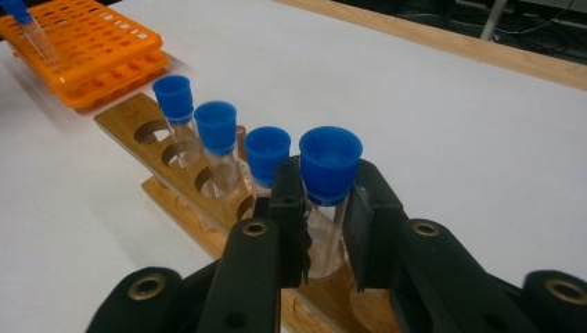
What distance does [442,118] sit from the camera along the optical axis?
293mm

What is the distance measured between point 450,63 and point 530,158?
0.515 feet

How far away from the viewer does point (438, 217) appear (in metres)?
0.22

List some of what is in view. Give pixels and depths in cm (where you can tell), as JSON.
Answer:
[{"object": "blue-capped test tube", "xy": [327, 190]}, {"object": "wooden rack", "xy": [130, 121], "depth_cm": 18.3}]

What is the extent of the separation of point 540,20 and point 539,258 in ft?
6.84

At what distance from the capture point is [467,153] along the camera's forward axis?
0.857 ft

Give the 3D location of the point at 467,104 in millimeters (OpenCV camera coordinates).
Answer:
(177, -62, 304)

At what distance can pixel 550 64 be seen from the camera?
37.4cm

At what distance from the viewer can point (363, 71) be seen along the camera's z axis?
356mm

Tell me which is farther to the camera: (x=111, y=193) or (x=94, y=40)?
(x=94, y=40)

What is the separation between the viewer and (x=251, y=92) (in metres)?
0.34

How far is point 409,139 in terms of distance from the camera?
277mm

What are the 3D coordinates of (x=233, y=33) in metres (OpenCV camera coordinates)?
(-0.088, -0.195, 0.443)

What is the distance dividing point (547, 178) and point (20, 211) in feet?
1.42

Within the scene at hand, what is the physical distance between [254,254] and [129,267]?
192 millimetres

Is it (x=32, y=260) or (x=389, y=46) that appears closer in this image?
(x=32, y=260)

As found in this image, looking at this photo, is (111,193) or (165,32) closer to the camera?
(111,193)

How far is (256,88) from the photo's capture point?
34.7 centimetres
